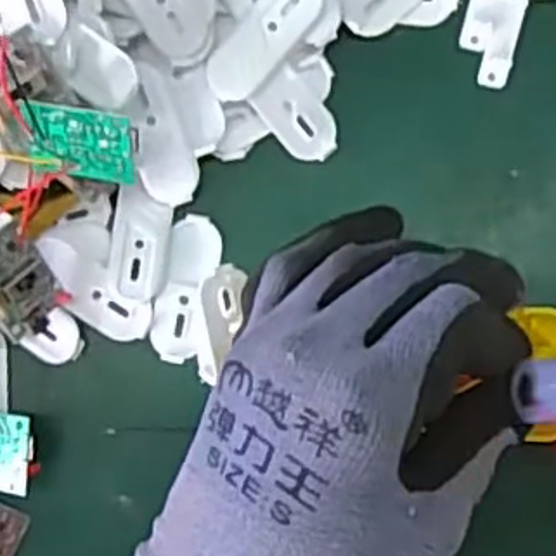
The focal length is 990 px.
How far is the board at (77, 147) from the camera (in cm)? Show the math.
Edge pixels: (22, 114), (135, 133)
Actual size ≈ 3.5 cm
Apparent size = sqrt((135 - 22)^2 + (133 - 114)^2) = 115 px
Depth = focal length * actual size / apparent size = 990 * 3.5 / 115 = 30.1 cm
